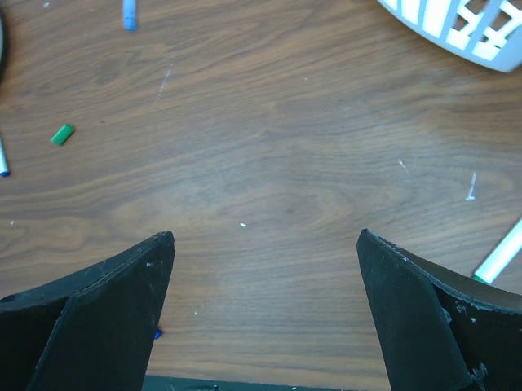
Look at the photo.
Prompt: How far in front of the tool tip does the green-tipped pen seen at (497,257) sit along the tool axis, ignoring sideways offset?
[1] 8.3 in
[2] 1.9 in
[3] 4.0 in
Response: [2] 1.9 in

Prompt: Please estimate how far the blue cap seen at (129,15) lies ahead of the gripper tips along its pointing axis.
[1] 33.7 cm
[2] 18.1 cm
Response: [1] 33.7 cm

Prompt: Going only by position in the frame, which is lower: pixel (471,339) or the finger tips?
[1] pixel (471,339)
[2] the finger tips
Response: [1] pixel (471,339)

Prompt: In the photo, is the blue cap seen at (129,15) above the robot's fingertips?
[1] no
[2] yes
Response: [2] yes

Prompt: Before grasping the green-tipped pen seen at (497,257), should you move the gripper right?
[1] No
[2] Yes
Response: [2] Yes

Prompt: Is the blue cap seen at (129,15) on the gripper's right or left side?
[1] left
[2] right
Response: [1] left

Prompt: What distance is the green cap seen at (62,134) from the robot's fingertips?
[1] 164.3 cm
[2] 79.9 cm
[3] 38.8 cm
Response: [3] 38.8 cm

